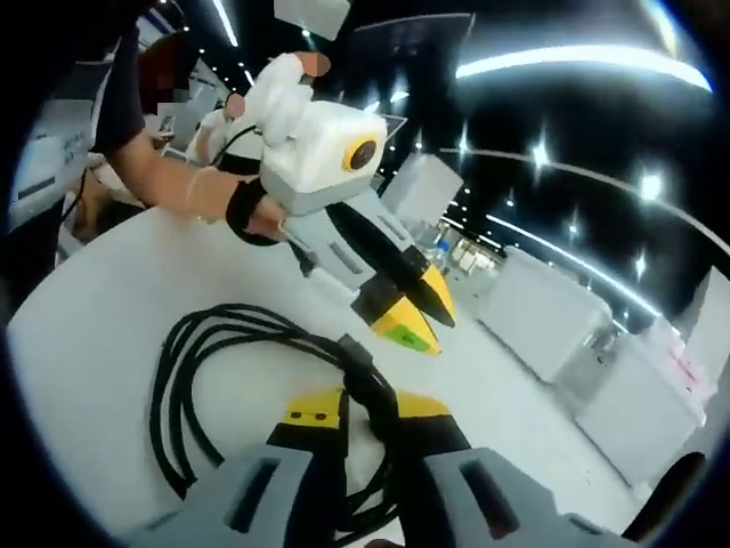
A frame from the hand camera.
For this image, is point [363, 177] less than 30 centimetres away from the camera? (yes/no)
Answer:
yes
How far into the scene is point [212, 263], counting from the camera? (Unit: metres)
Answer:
0.195 metres
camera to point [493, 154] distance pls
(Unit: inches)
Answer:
125.9 inches
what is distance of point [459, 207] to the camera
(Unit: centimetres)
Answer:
511.4 centimetres
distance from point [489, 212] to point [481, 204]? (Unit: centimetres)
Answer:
25.4 centimetres
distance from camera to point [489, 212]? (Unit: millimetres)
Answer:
4870 millimetres
